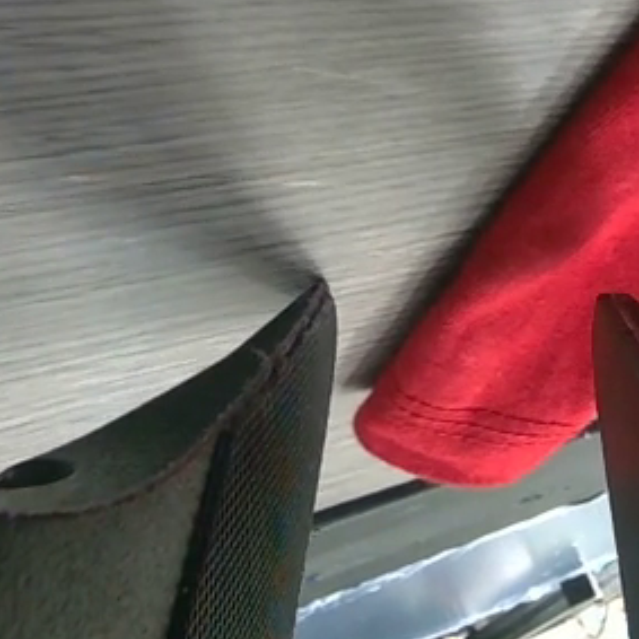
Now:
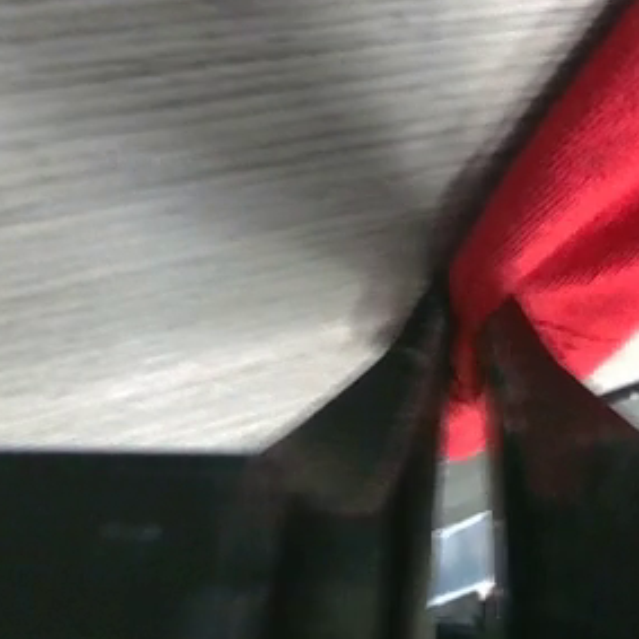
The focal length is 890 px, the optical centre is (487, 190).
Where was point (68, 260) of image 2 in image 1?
[145, 313]
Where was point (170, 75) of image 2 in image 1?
[241, 183]
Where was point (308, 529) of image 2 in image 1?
on the gripper
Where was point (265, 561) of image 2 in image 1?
on the gripper
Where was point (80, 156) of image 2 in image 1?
[170, 238]
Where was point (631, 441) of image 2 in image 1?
on the gripper
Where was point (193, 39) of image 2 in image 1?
[260, 159]
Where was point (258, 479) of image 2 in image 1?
on the gripper
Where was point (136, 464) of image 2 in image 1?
on the gripper
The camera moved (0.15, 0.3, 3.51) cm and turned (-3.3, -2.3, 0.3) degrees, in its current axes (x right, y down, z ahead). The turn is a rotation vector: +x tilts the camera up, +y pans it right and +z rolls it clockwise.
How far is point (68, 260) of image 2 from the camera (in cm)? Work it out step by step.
In image 1: (145, 313)
Lens distortion: small
Without the rotation = (145, 313) rotated by (3.3, 2.3, -0.3) degrees = (188, 261)
Parallax in x = 188 - 68 = 120 px
Pixels from centre = 188 - 487 = -299 px
Depth = (focal length · move right - pixels from centre · move ahead) / parallax = (890 · 0.15 - (-299) · 3.51) / 120 = (133.5 - (-1049.49)) / 120 = 1182.99 / 120 = 9.9 cm
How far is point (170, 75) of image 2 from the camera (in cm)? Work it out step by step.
In image 1: (241, 183)
Lens distortion: small
Without the rotation = (241, 183) rotated by (3.3, 2.3, -0.3) degrees = (278, 133)
Parallax in x = 278 - 170 = 108 px
Pixels from centre = 278 - 487 = -209 px
Depth = (focal length · move right - pixels from centre · move ahead) / parallax = (890 · 0.15 - (-209) · 3.51) / 108 = (133.5 - (-733.59)) / 108 = 867.09 / 108 = 8.0 cm
